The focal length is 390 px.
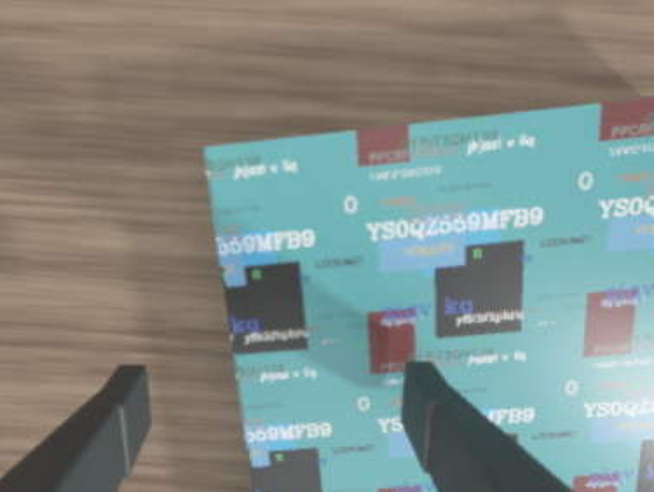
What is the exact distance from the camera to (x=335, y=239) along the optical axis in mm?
98

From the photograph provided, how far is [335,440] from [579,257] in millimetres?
79

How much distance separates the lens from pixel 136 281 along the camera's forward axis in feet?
0.397

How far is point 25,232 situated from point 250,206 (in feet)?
0.264

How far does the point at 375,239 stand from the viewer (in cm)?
9.9

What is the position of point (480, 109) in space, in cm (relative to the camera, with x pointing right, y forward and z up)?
(4.3, 12.0, 4.0)

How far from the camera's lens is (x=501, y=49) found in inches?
4.57

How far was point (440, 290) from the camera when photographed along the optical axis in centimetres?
10.4

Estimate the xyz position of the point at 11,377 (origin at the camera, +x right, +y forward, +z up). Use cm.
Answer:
(-11.2, 12.5, -4.6)

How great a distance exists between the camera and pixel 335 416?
0.362 feet

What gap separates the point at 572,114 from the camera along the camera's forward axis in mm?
97

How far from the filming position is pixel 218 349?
13.0cm

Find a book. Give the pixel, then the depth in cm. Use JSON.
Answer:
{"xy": [517, 311], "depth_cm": 10.8}
